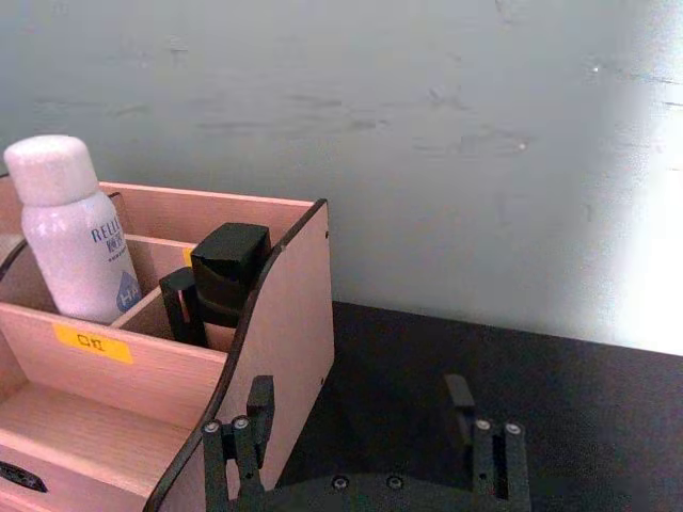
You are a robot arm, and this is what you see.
The estimated distance from pixel (x=174, y=333) to the box wall at (x=283, y=320) is 6 cm.
From where the picture was taken, the white bottle at (x=75, y=236) is about 21 cm away.
The range from the camera to the box wall at (x=283, y=320) is 23 cm.
